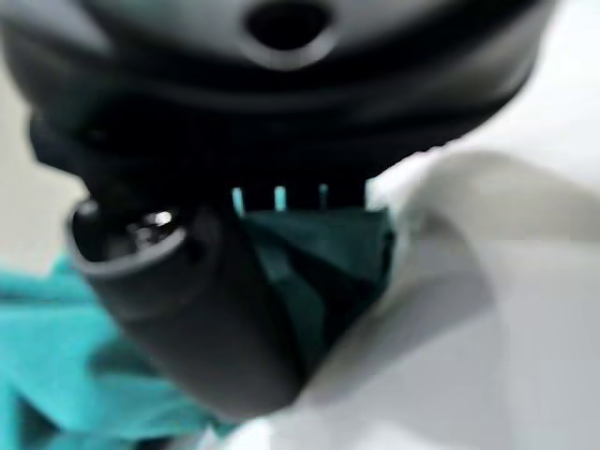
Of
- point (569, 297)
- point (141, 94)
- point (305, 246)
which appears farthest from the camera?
point (305, 246)

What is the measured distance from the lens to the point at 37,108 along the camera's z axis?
2.06 inches

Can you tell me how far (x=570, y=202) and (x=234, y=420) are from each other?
0.414 feet

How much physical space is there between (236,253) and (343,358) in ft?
0.196

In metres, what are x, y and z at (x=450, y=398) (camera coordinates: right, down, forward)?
(0.040, 0.043, 0.075)

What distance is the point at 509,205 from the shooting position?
9.4 centimetres

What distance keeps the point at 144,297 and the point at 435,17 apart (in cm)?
7.2

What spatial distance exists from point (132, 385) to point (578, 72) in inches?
8.81

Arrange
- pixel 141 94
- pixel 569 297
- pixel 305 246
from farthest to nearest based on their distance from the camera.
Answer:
pixel 305 246
pixel 569 297
pixel 141 94

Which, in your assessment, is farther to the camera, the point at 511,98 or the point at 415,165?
the point at 415,165

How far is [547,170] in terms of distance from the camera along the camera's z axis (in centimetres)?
9.2

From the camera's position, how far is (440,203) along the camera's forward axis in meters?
0.113

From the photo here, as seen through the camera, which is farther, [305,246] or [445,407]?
[305,246]

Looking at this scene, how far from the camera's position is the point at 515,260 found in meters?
0.084

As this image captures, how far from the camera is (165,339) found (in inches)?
2.67

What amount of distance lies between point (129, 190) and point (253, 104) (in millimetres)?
34

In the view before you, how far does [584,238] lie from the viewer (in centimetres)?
7.5

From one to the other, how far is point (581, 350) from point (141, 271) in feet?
0.323

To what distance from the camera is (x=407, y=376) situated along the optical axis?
8.4 cm

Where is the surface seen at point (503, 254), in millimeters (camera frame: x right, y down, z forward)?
(63, 6, 86)

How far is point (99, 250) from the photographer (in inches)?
2.53

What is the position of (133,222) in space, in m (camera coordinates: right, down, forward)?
(-0.038, -0.003, 0.064)
